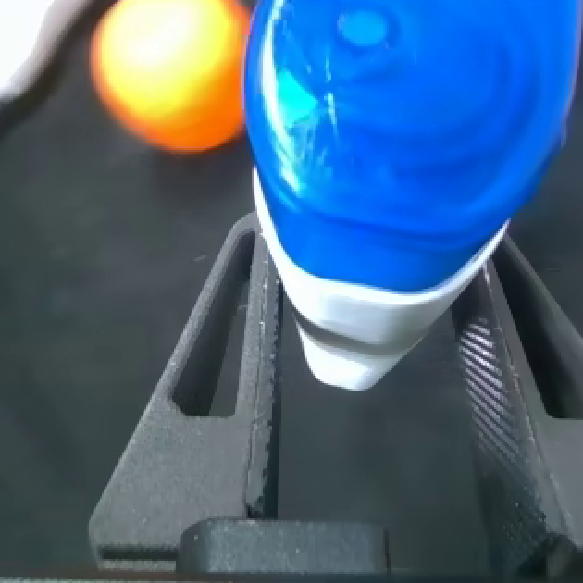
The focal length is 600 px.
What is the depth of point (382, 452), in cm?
24.8
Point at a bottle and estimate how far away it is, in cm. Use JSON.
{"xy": [411, 49], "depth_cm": 5.5}
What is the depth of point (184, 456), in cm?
7.5
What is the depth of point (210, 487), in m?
0.071
